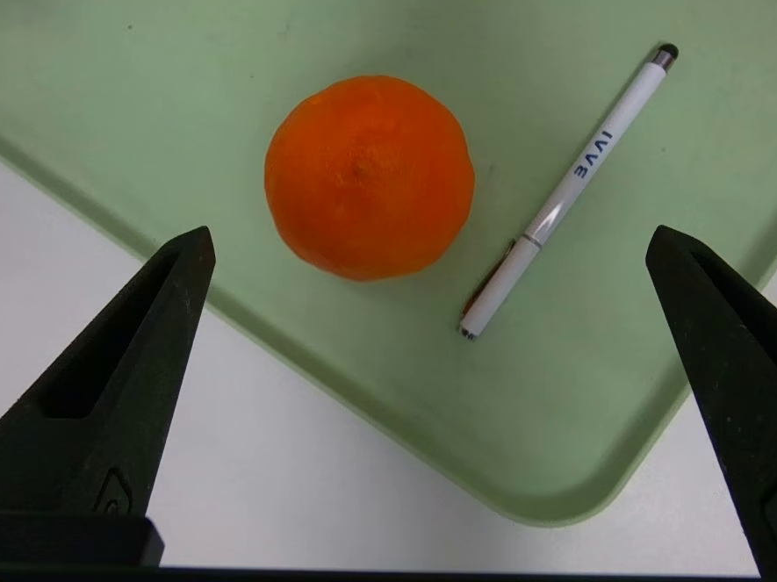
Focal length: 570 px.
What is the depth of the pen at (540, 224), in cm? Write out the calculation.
Real span: about 13.8 cm
Edges: (462, 334), (670, 44)
Span in pixels = sqrt((670 - 462)^2 + (334 - 44)^2) = 357 px
Distance = focal length * real span / span in pixels = 570 * 13.8 / 357 = 22.0 cm
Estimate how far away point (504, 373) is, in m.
0.235
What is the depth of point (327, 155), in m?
0.176
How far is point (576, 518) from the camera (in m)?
0.227
